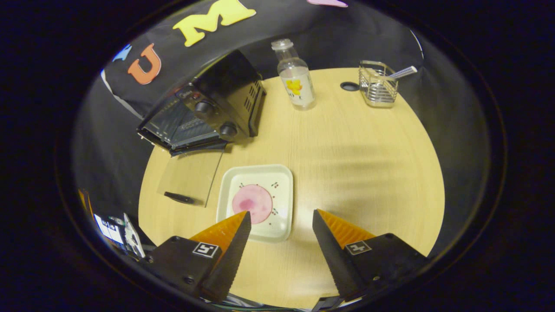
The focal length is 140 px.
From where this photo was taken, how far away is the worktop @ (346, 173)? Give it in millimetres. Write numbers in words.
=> two hundred eighteen millimetres
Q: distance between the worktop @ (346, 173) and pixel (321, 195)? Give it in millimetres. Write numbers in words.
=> sixty-one millimetres
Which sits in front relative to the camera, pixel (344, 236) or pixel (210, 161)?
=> pixel (344, 236)
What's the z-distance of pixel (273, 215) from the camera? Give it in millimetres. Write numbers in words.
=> two hundred twenty-five millimetres
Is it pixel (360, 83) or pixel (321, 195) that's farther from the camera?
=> pixel (360, 83)
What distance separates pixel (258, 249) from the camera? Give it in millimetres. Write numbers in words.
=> two hundred one millimetres
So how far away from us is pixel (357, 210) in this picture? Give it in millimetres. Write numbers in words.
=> one hundred eighty-three millimetres
